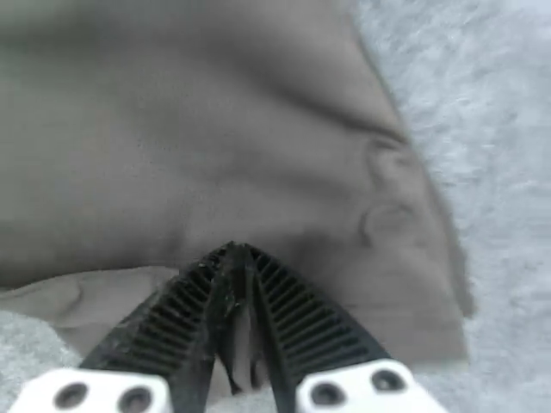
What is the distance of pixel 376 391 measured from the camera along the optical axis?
0.246 ft

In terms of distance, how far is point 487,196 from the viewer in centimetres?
15.6

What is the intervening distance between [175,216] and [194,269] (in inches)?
1.38

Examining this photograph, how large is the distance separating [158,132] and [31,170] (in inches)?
1.82

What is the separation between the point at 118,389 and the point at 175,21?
0.333 ft

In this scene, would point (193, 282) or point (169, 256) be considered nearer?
point (193, 282)

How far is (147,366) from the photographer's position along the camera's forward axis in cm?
8.0

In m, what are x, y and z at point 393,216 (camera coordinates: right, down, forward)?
(0.044, 0.005, 0.140)

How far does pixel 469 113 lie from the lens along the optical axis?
143 millimetres

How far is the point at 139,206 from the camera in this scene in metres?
0.142

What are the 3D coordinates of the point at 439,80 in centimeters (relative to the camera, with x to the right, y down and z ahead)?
(5.9, -4.3, 13.8)

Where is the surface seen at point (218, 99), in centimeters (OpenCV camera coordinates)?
(-1.7, -3.4, 13.0)

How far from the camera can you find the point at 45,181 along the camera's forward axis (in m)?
0.137

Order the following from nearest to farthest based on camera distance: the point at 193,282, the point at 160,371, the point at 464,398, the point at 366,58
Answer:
the point at 160,371
the point at 193,282
the point at 366,58
the point at 464,398

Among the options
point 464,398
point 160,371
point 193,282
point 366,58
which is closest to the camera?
point 160,371

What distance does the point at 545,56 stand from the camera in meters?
0.135

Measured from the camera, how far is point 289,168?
0.447 feet

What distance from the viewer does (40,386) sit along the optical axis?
7.3cm

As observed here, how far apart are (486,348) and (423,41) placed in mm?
147

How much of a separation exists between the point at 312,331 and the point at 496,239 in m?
0.113

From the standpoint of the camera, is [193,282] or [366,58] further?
[366,58]

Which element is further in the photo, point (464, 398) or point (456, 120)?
point (464, 398)

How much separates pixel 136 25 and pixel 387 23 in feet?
0.265
